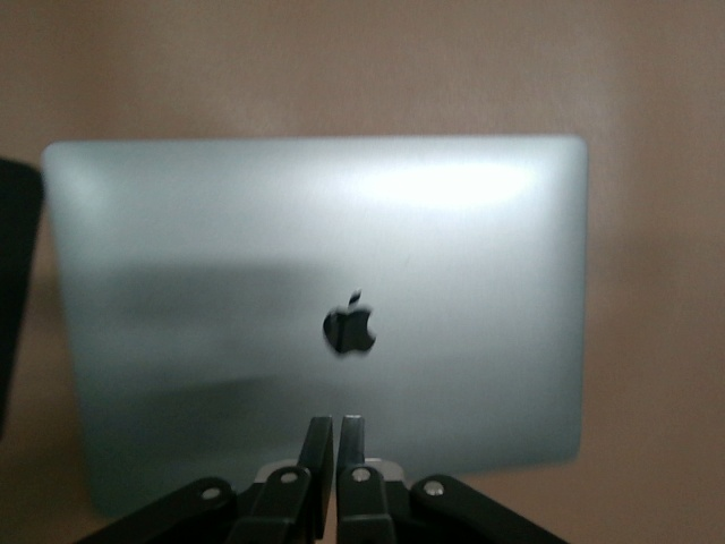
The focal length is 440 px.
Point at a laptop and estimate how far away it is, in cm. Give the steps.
Pixel: (257, 286)
Edge pixels: (68, 328), (583, 320)
Size in pixels = sqrt((583 - 68)**2 + (328 - 320)**2) = 515 px
Actual size ~ 30.3 cm
Depth = focal length * actual size / size in pixels = 440 * 30.3 / 515 = 25.9 cm
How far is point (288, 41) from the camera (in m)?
0.239
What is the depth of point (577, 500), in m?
0.303
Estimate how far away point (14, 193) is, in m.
0.228
